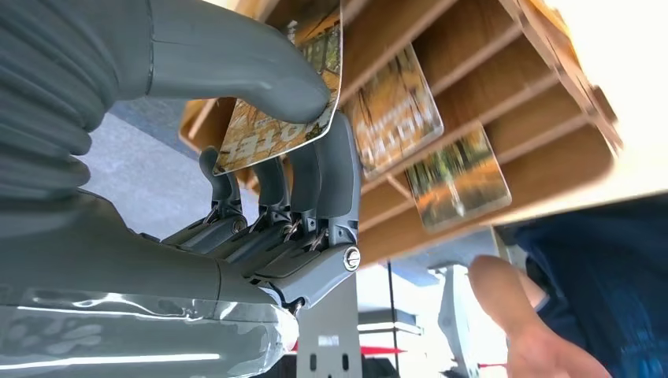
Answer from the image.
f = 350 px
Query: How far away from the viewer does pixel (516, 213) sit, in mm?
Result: about 153 millimeters
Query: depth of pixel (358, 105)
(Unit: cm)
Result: about 15.5 centimeters
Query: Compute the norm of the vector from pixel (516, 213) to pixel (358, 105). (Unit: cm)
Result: about 8.4 centimeters
